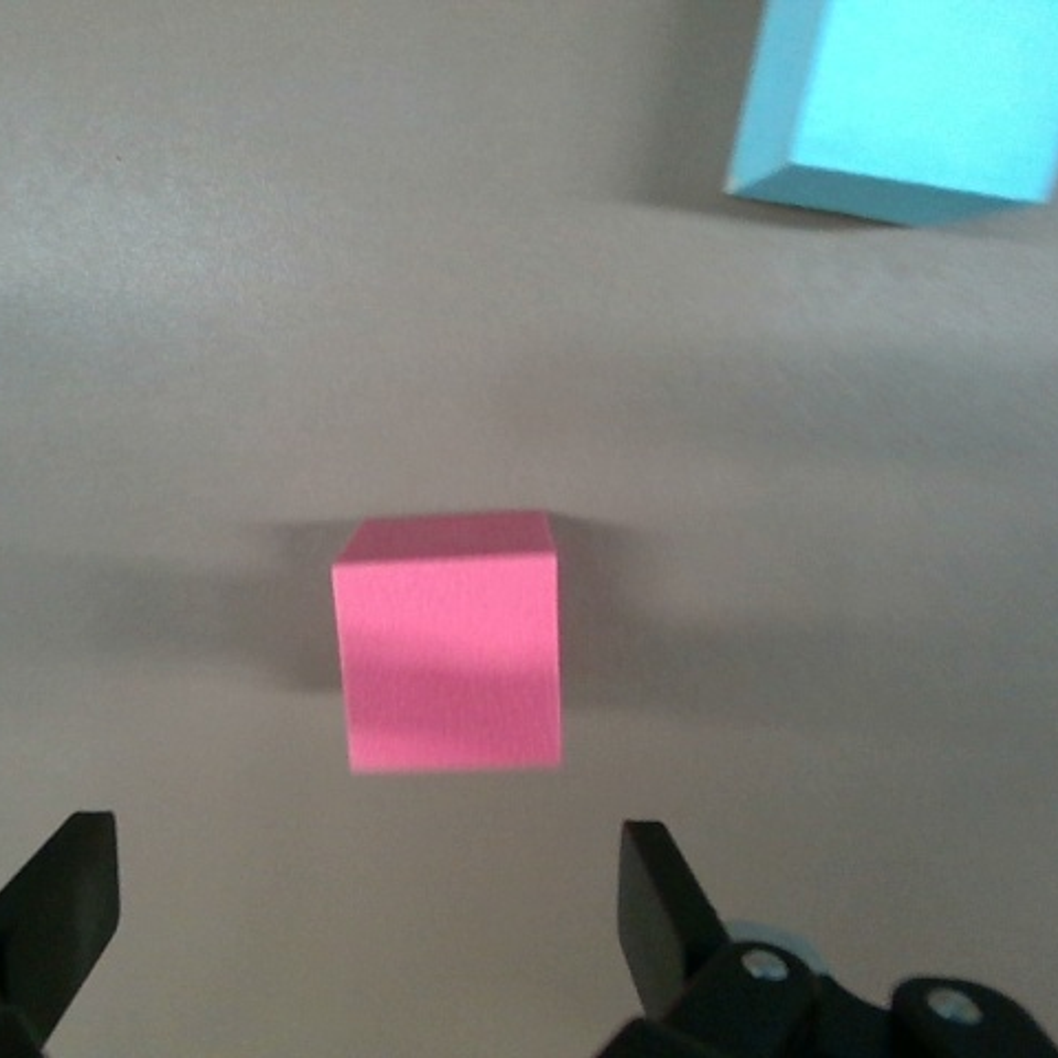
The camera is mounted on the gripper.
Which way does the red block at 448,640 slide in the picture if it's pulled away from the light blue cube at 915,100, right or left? left
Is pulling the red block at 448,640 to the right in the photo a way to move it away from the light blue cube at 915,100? no
